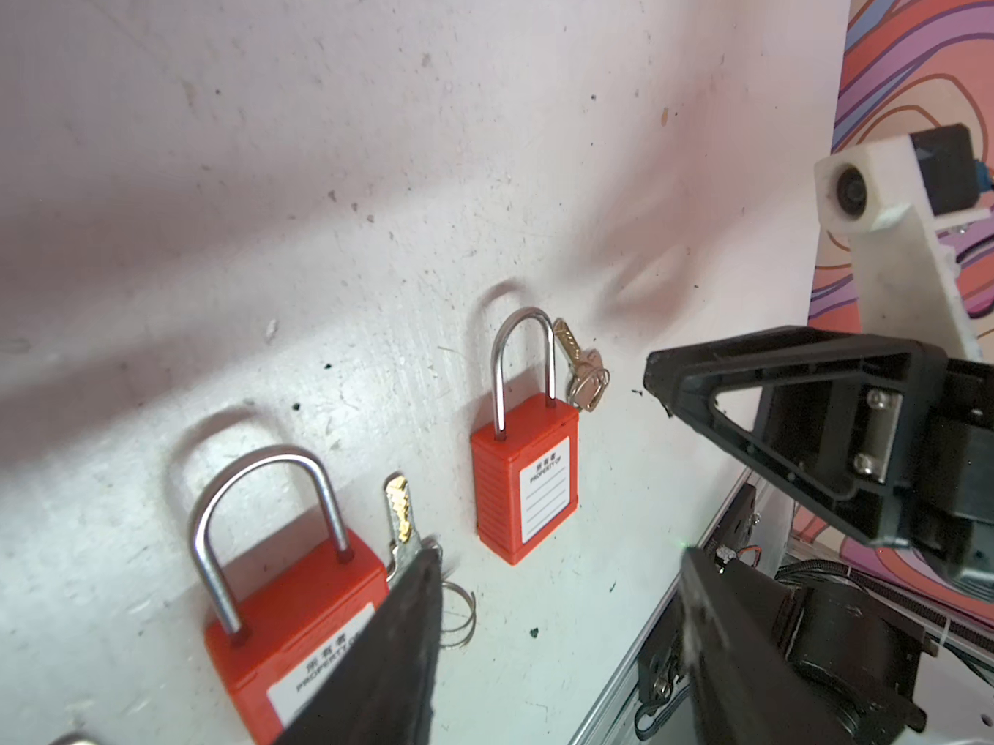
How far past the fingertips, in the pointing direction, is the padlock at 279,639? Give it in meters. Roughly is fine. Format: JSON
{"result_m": 0.01}
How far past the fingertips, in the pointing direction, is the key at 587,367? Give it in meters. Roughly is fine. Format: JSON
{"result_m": 0.12}
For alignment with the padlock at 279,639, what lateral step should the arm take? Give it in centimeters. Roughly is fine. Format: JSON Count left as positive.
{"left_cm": 7}
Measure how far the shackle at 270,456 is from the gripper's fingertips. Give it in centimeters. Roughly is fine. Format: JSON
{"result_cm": 7}
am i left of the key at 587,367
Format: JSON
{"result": true}
